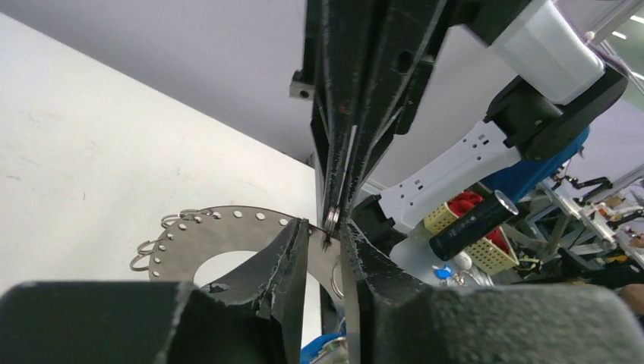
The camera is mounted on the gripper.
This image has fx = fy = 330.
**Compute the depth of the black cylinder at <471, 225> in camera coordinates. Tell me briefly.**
In camera coordinates, the black cylinder at <471, 225> has a depth of 0.763 m.

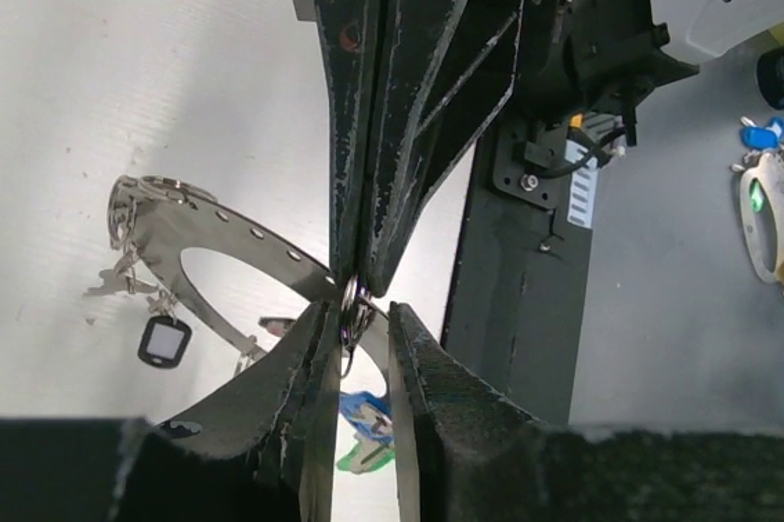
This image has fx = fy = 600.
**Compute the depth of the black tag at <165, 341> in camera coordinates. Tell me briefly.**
In camera coordinates, the black tag at <165, 341> has a depth of 0.357 m.

